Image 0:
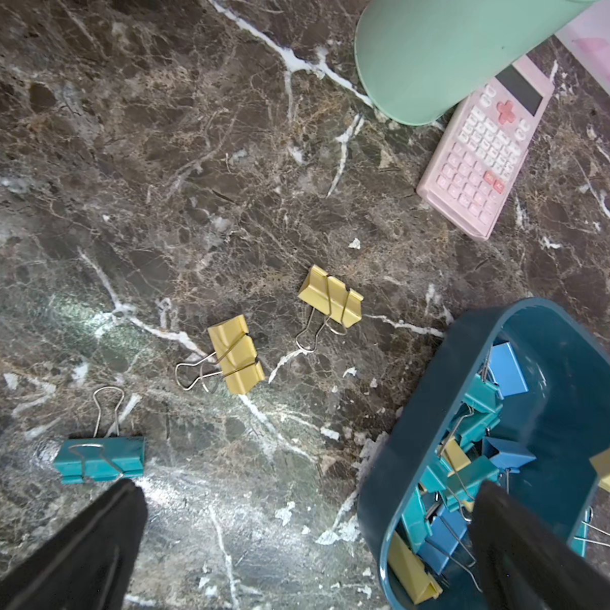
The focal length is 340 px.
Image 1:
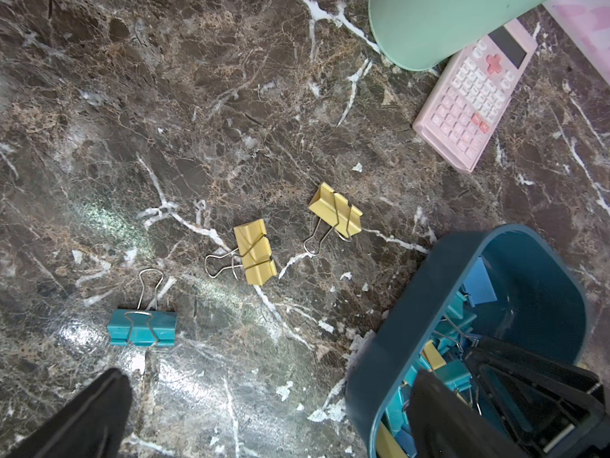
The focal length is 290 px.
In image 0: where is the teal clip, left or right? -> Right
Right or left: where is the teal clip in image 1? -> Left
